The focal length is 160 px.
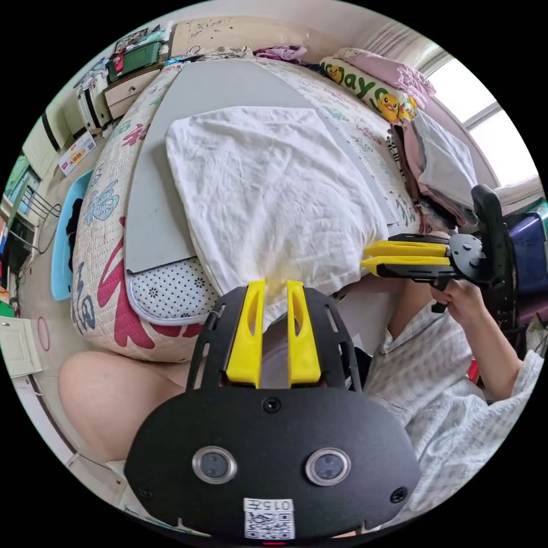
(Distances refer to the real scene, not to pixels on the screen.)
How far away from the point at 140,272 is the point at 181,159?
149 millimetres

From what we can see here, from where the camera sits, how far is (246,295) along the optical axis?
0.340 ft

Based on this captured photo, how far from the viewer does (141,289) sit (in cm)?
13.1

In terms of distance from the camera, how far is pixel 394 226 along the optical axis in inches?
10.00

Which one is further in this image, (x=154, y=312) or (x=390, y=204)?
(x=390, y=204)

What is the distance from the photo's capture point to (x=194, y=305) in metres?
0.149

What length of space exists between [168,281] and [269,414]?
6.01 inches

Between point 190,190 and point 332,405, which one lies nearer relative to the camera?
point 332,405

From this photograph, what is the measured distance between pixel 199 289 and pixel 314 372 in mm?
133

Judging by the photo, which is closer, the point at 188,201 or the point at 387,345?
the point at 188,201

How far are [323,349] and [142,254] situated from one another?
18.8 centimetres

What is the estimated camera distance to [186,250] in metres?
0.150

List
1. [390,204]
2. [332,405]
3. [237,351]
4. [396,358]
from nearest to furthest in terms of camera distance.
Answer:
[332,405] < [237,351] < [396,358] < [390,204]

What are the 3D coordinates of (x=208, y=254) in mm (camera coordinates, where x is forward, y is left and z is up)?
(146, 65, 24)

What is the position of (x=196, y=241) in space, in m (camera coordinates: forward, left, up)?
(0.145, 0.078, 0.037)

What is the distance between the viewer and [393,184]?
1.093 feet

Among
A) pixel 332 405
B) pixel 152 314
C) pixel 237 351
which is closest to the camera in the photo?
pixel 332 405

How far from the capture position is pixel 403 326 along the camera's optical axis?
25.8cm

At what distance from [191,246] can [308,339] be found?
14.4 centimetres

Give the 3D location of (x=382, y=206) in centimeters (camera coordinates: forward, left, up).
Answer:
(25.2, -20.7, 14.1)

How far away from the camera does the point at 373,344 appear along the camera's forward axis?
34.39 inches

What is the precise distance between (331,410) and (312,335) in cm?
3.8

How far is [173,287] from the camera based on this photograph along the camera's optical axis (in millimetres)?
143
